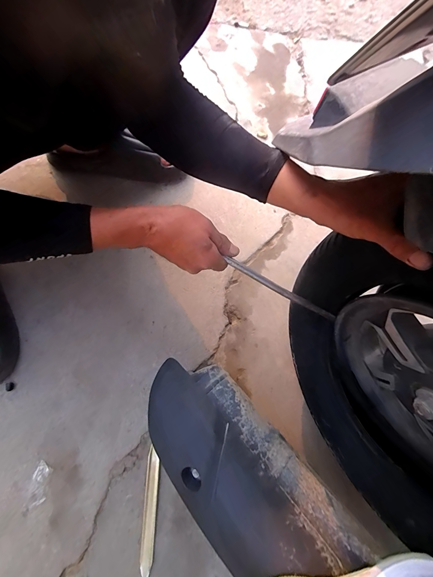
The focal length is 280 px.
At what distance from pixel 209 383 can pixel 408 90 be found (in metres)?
0.37

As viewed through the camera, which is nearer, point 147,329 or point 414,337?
point 414,337

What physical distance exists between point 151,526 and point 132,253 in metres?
0.46

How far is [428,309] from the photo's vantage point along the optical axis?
25.4 centimetres

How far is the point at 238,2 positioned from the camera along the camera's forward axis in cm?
77.4

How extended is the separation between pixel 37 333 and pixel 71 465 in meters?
0.23

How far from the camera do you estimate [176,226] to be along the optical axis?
32.6cm

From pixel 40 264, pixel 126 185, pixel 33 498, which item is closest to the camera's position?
pixel 33 498

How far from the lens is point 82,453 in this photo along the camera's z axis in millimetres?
458

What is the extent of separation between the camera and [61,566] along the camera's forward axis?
0.41 m

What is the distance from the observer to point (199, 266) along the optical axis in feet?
1.18

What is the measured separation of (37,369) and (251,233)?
48.0 centimetres

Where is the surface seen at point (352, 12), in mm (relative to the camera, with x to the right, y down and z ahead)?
(399, -814, 818)

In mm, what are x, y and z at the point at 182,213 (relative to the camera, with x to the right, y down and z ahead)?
(-40, -89, 333)

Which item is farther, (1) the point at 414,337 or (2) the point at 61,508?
(2) the point at 61,508

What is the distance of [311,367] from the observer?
1.423ft

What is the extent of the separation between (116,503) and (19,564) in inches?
5.78

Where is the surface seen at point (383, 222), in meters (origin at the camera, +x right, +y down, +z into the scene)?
(0.153, -0.060, 0.253)

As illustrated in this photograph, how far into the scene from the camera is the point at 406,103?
5.71 inches

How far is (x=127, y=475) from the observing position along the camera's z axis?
45.7 centimetres

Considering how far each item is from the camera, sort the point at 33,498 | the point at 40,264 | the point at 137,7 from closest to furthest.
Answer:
the point at 137,7 → the point at 33,498 → the point at 40,264

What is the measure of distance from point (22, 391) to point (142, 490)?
10.26 inches

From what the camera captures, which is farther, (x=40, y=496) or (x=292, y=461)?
(x=40, y=496)
